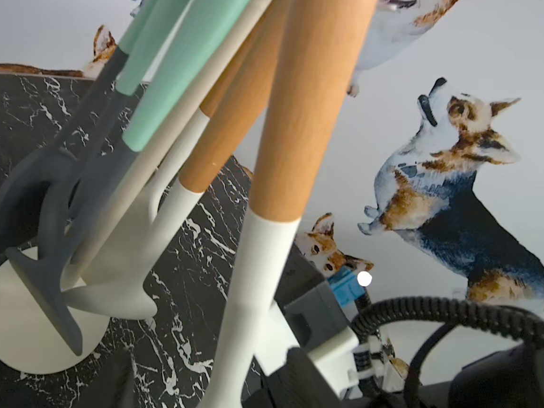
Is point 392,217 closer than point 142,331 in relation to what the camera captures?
No

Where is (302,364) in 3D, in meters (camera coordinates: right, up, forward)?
(0.007, -0.040, 0.091)

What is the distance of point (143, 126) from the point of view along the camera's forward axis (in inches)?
5.53

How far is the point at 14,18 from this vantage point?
40.7 cm

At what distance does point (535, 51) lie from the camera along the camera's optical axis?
1.860 feet

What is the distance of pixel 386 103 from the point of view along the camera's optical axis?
673 millimetres

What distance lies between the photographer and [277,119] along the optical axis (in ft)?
0.260

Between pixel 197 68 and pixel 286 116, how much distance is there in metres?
0.072

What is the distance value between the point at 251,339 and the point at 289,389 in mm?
24

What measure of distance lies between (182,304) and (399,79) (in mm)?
554

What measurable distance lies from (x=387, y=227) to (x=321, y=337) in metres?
0.601

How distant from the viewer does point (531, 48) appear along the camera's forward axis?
567mm

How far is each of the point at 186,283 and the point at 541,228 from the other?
1.889 feet

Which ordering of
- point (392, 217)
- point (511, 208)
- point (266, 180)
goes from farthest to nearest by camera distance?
point (392, 217) > point (511, 208) > point (266, 180)

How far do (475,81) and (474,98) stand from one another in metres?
0.027

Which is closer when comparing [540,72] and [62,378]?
[62,378]

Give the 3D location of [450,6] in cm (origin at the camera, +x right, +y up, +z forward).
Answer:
(29.9, 32.0, 59.9)

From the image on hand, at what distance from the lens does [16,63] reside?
1.510ft

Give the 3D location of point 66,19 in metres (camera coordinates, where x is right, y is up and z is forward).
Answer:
(-0.347, 0.294, 0.469)

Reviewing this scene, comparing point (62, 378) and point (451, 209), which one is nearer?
point (62, 378)

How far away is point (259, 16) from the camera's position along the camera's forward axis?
12.9 cm

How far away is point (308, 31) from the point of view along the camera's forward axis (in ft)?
0.225

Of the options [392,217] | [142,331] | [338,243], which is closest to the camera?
[142,331]
